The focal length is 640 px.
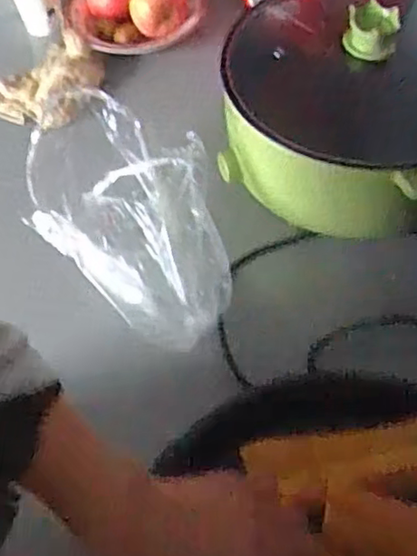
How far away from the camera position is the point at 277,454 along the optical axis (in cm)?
46.1

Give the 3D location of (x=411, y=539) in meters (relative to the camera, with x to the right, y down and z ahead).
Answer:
(0.130, 0.167, 0.419)

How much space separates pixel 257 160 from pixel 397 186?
0.12 meters

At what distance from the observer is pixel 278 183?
22.62 inches

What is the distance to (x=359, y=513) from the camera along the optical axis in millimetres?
430

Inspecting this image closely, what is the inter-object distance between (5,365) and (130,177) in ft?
1.04

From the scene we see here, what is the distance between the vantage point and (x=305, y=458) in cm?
45.9

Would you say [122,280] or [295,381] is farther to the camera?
[122,280]

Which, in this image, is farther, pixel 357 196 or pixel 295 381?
pixel 357 196

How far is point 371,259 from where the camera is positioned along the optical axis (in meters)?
0.69

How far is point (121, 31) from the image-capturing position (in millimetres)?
807

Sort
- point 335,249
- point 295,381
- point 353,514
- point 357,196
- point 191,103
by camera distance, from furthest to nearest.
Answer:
1. point 191,103
2. point 335,249
3. point 357,196
4. point 295,381
5. point 353,514

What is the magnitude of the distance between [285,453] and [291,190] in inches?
9.20

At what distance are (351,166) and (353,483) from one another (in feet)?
0.82

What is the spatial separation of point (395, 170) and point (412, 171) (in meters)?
0.01

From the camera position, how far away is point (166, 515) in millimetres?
359

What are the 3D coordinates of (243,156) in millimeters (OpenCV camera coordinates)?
(33, -116, 601)

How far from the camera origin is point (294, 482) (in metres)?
0.45

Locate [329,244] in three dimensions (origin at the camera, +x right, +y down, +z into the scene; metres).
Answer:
(0.132, -0.037, 0.692)

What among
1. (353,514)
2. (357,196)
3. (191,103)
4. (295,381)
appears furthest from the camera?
(191,103)

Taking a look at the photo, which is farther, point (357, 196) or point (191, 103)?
point (191, 103)

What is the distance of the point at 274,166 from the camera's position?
560 millimetres
